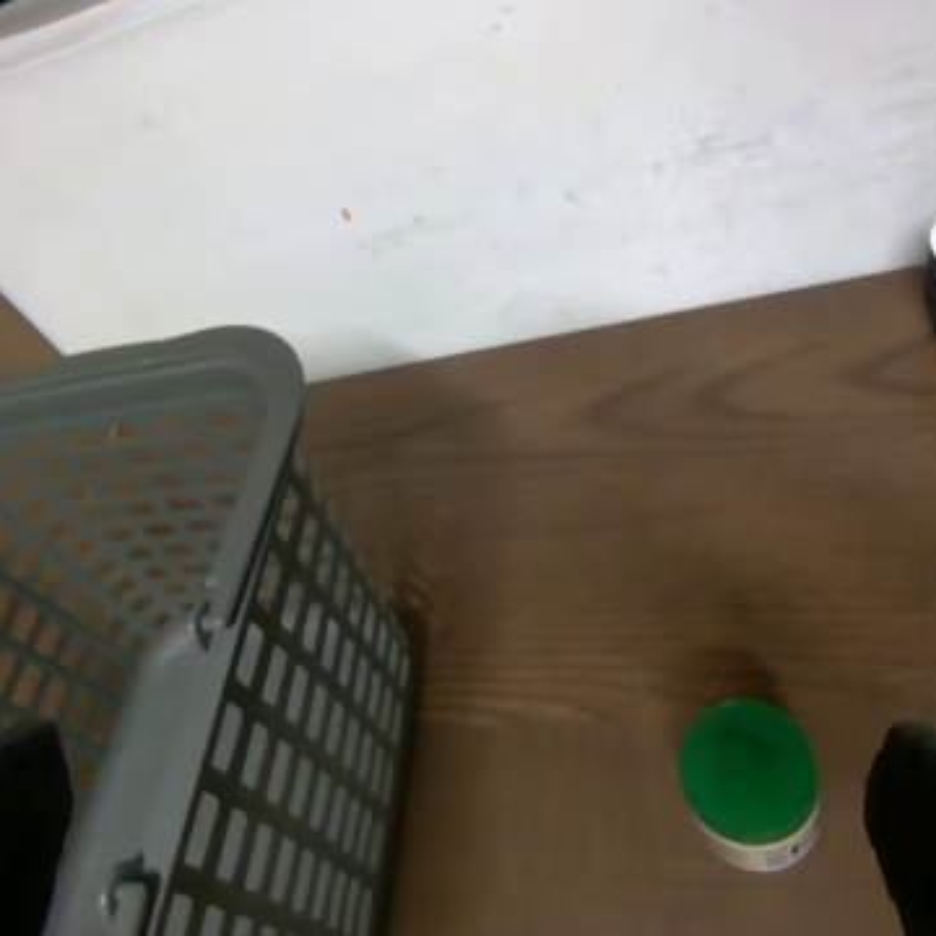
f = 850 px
**Question:** How far apart are the jaw tips and the ribbed green cap at <747, 757>?
**Answer:** 36.5 cm

